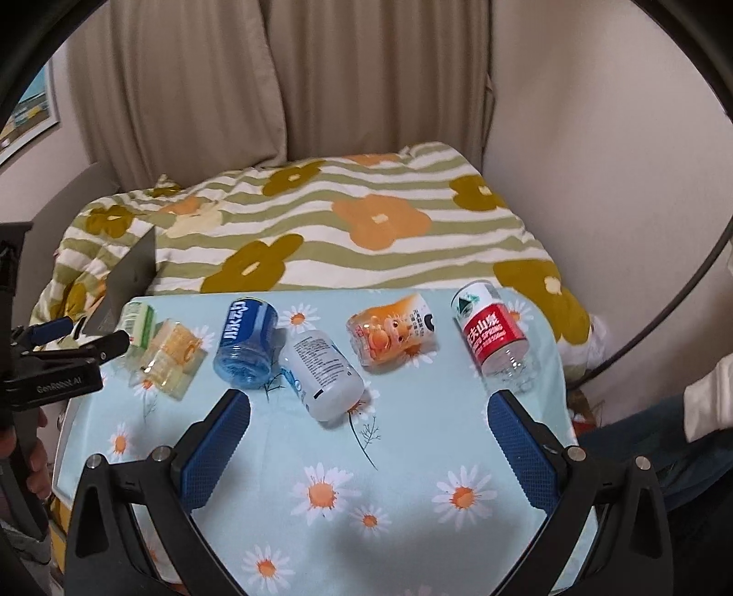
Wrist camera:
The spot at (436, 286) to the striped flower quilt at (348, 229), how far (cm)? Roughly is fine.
Approximately 35cm
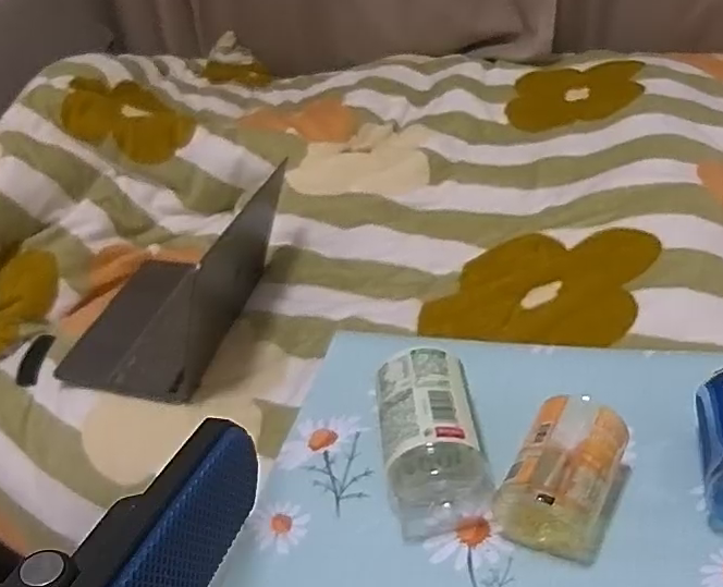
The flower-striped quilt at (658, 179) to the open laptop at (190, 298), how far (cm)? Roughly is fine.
Approximately 64cm
